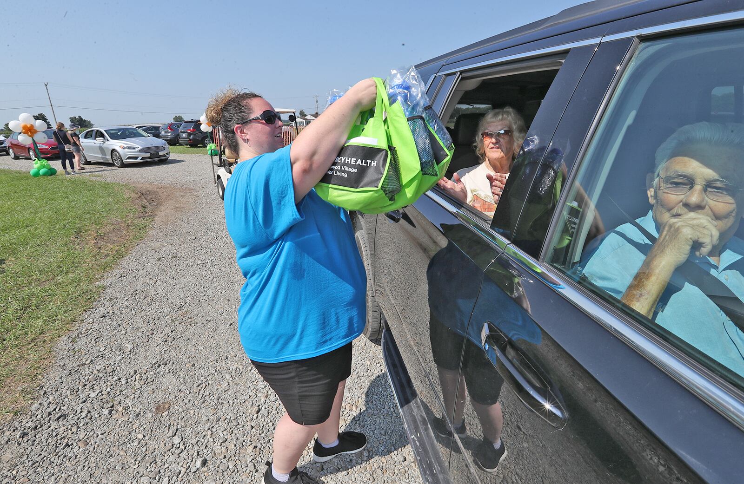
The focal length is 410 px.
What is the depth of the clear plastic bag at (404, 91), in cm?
132.1
